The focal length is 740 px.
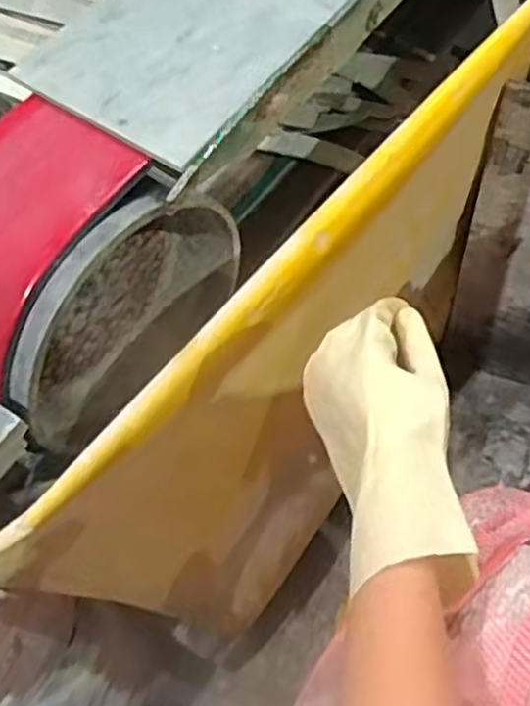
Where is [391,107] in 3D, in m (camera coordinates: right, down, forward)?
(0.168, -0.328, 0.955)

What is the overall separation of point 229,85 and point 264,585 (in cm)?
66.4

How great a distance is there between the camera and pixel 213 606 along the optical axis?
0.986 m

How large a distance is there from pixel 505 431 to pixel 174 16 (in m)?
0.908

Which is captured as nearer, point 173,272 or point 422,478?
point 422,478

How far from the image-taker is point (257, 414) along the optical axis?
86.2 cm

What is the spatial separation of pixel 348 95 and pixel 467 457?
0.652 meters

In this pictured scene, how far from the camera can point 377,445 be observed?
1.329 ft

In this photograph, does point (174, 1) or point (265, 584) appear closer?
point (174, 1)

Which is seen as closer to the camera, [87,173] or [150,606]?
[87,173]

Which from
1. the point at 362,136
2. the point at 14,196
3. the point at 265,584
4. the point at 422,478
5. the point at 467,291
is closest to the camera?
the point at 422,478

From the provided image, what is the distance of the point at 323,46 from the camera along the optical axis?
2.148 ft

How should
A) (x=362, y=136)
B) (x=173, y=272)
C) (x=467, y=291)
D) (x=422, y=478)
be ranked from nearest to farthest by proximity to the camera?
(x=422, y=478)
(x=173, y=272)
(x=362, y=136)
(x=467, y=291)

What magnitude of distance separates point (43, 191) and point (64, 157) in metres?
0.036

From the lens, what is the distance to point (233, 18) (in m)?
0.655

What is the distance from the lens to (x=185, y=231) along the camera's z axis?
0.787 m

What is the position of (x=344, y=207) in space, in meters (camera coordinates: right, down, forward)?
(0.069, -0.128, 0.639)

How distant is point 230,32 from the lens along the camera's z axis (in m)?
0.650

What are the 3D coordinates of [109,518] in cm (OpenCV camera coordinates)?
(-14.7, 15.6, 75.7)

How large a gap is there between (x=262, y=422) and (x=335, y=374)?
1.481ft

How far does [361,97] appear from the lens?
973mm

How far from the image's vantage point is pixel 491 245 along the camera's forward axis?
3.433 feet

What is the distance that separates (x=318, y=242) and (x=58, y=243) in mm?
213
